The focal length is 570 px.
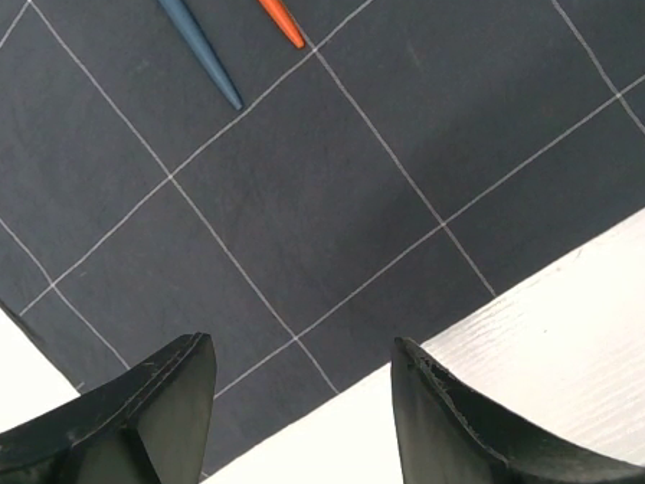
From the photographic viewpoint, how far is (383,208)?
25.5 cm

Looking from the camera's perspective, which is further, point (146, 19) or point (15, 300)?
point (15, 300)

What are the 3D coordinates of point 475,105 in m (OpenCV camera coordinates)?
(0.064, -0.057, 0.242)

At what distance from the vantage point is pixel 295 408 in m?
0.278

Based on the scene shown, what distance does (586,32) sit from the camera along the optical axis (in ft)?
0.756

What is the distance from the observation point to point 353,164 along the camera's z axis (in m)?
0.254

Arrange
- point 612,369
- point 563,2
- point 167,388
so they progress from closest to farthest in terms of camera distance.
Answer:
point 167,388 → point 563,2 → point 612,369

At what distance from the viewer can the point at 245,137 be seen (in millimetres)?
259

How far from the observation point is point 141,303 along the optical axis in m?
0.281

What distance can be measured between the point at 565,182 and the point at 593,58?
0.050m

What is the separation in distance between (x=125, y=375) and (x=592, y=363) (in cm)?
22.0

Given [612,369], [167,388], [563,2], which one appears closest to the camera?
[167,388]

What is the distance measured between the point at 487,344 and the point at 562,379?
0.038m

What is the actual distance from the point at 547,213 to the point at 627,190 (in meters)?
0.033

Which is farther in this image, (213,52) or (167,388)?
(213,52)

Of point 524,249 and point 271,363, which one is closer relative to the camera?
point 524,249

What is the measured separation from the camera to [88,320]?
28.8 cm

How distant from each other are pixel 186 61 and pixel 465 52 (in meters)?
0.121

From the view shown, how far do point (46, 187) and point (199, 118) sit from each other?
86mm

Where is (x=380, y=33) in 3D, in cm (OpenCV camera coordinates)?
(2.4, -8.7, 24.3)

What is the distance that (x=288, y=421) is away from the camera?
0.280 m

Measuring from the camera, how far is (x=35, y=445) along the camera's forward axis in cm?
7.1

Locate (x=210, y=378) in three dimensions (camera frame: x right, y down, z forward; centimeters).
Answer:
(-2.8, 3.4, 14.0)
